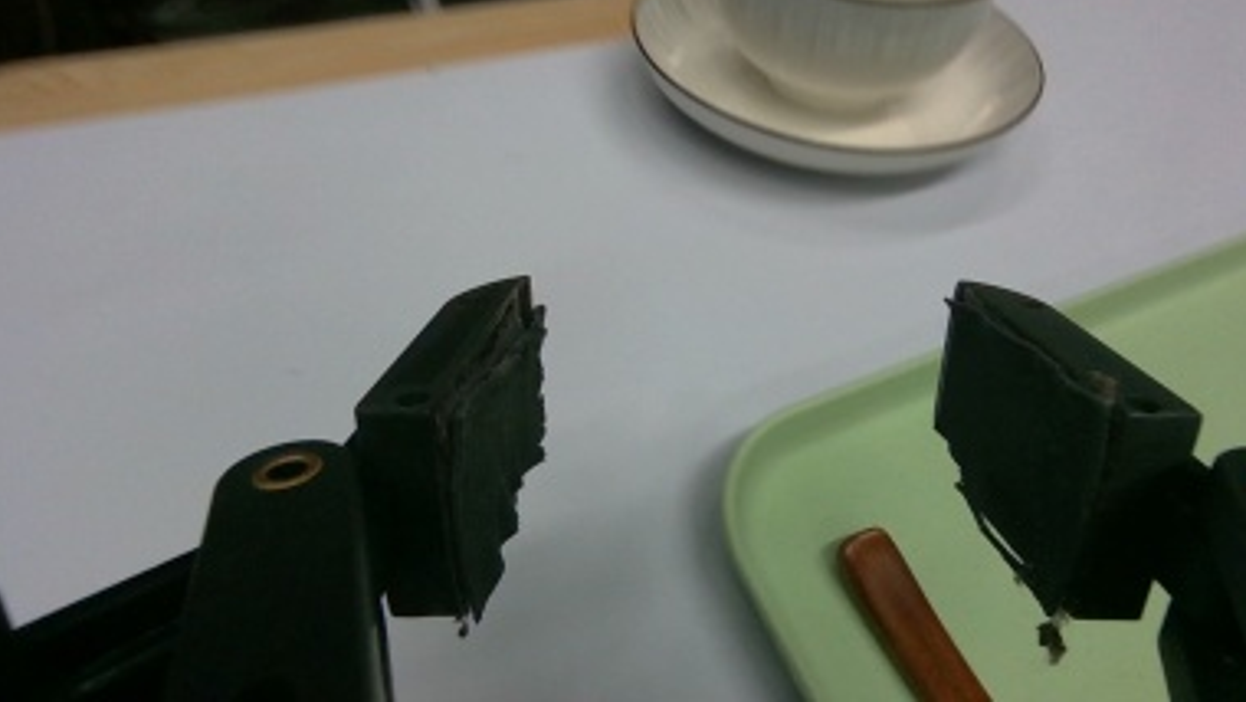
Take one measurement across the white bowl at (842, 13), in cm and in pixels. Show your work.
Real span ≈ 9.9 cm
Edges: (726, 13), (988, 13)
Span in pixels = 988 − 726 = 262 px
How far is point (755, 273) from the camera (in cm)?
25.5
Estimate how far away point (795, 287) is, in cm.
25.2
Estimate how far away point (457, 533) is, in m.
0.072
